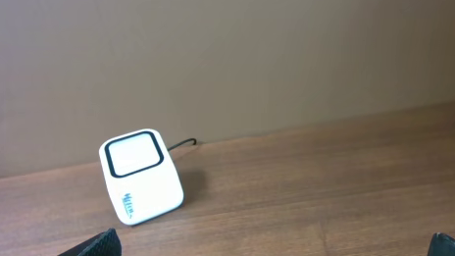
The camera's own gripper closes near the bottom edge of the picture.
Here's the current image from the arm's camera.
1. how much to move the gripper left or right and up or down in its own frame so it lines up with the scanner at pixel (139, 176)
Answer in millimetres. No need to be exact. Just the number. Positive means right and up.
(-183, -161)
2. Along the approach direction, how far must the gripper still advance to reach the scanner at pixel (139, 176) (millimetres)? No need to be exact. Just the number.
292
